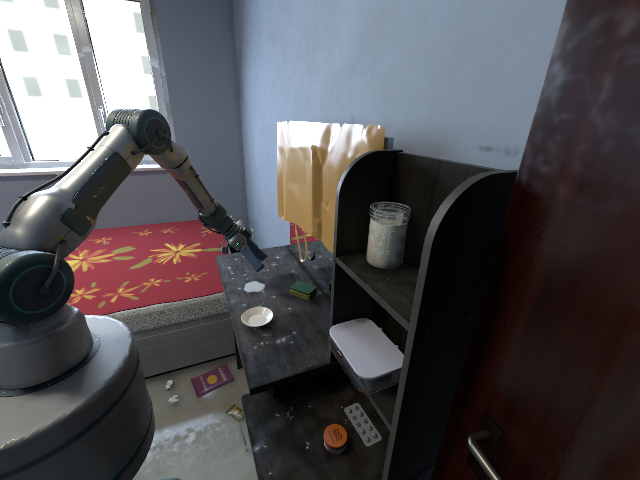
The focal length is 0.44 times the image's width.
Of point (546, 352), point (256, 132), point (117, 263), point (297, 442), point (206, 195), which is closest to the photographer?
point (546, 352)

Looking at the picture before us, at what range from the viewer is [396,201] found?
2.358 feet

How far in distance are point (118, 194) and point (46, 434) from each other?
2601 millimetres

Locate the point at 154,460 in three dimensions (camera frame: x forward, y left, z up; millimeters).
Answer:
(1309, 734, -978)

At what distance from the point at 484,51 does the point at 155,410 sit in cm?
195.1

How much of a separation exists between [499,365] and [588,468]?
140 mm

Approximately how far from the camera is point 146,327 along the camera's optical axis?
5.197ft

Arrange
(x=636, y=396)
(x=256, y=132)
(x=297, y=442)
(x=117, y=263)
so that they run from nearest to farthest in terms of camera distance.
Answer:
(x=636, y=396) → (x=297, y=442) → (x=117, y=263) → (x=256, y=132)

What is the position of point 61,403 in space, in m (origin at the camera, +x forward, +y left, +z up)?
(0.496, 0.435, -0.275)

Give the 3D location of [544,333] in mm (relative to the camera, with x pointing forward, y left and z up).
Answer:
(386, -294, -122)

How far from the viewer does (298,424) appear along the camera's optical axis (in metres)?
0.80

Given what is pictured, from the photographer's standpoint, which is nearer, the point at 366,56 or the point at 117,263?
the point at 366,56

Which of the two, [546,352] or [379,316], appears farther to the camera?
[379,316]

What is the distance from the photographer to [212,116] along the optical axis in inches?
104.32

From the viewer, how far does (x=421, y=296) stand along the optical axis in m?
0.46

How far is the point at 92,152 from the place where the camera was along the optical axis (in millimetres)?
624

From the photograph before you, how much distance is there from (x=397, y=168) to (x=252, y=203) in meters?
2.25

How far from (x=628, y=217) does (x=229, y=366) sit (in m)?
1.91

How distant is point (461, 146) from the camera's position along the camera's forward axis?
60.6 cm

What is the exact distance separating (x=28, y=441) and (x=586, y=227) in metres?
0.81

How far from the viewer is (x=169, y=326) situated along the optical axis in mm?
1650

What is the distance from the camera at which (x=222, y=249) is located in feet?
3.54

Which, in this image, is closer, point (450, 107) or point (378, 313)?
point (450, 107)
